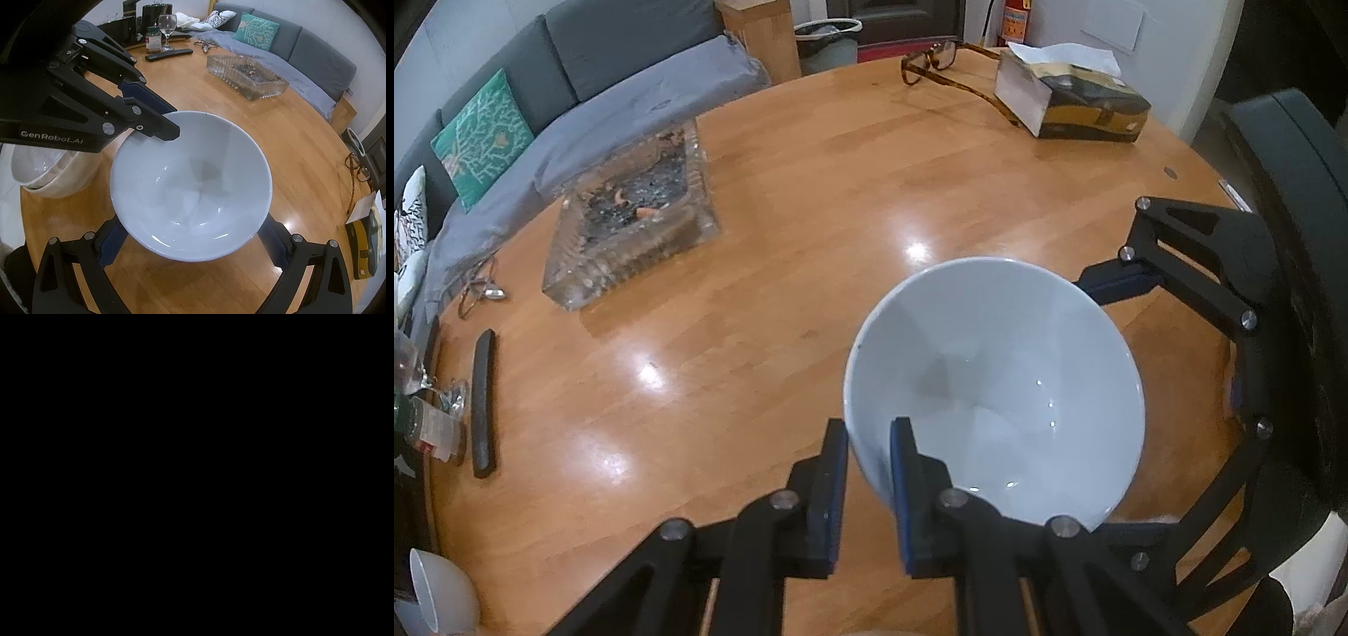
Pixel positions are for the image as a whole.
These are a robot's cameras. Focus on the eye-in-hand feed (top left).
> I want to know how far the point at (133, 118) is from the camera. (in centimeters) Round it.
8 cm.
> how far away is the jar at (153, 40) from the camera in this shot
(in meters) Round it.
0.32 m.
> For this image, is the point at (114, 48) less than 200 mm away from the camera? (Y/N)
Y.
